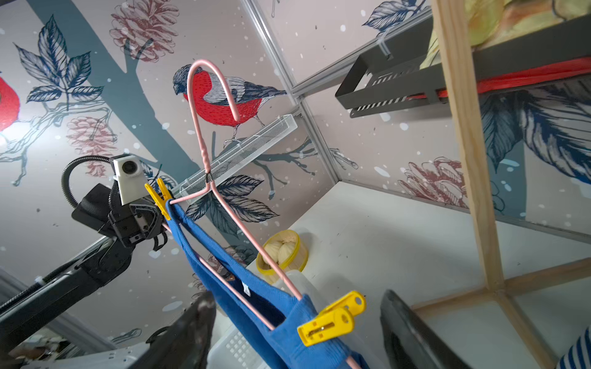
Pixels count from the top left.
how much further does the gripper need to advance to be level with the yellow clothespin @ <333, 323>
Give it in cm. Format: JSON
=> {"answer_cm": 1.8}
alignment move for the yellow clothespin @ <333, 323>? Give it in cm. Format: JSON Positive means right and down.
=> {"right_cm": 2.3, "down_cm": 4.6}
